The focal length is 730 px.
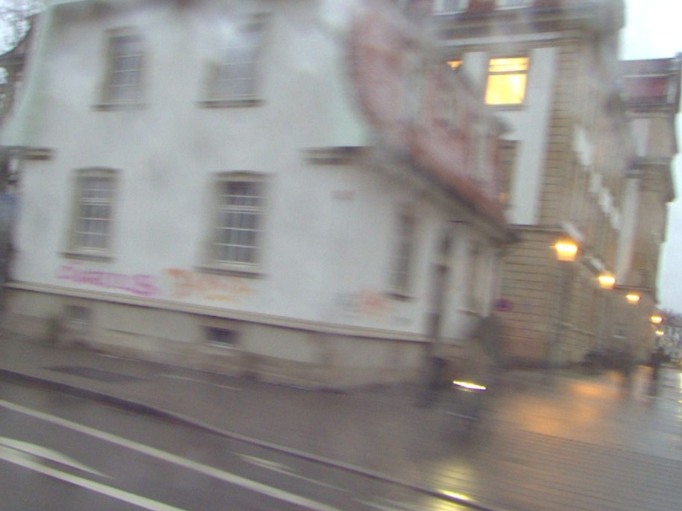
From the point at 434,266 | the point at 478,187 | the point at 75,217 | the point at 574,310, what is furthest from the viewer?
the point at 574,310

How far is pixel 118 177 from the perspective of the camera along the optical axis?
52.3ft

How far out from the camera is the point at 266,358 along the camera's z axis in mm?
13689

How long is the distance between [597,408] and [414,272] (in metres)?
5.74

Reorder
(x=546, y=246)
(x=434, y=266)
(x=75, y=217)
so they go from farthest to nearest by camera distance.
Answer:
(x=546, y=246), (x=434, y=266), (x=75, y=217)

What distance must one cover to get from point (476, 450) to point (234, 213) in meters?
7.26

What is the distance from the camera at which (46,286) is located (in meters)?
16.4

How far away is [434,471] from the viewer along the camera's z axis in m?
8.13

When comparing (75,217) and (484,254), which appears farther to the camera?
(484,254)

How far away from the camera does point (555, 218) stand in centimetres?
3293

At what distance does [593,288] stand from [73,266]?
38176 millimetres

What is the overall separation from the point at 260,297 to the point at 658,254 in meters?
56.1

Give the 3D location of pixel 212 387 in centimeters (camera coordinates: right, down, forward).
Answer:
(-215, 213, 1195)

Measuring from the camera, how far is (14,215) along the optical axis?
54.2ft

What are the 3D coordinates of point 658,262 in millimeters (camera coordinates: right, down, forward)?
(25827, 680, 62541)

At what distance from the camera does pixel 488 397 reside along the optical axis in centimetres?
1070

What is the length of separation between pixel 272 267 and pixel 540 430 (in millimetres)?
5567

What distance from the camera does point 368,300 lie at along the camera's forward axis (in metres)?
14.6

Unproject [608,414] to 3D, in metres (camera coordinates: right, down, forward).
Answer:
(5.99, 3.46, 16.83)

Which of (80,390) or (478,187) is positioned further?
(478,187)

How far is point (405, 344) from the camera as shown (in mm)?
16404

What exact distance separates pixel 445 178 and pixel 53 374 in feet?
32.8

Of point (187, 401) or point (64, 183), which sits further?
point (64, 183)
